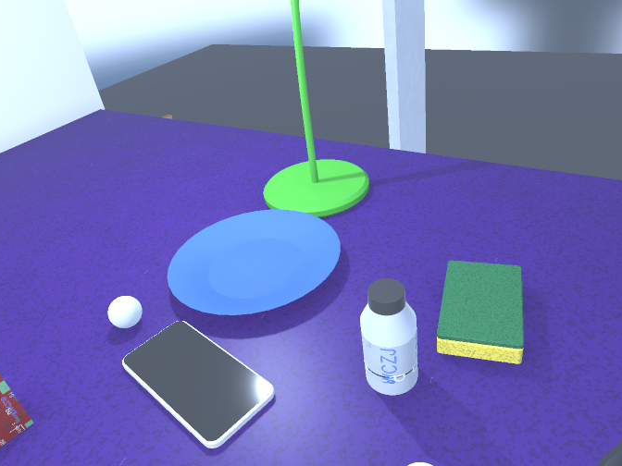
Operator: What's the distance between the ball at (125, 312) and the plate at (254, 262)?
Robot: roughly 16.0 centimetres
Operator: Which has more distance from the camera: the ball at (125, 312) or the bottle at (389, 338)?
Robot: the ball
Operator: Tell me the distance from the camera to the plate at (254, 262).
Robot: roughly 61.9 centimetres
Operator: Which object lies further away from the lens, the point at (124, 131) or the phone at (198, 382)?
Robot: the point at (124, 131)
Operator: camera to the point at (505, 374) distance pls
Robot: roughly 43.6 centimetres
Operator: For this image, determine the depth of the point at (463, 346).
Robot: roughly 45.0 centimetres
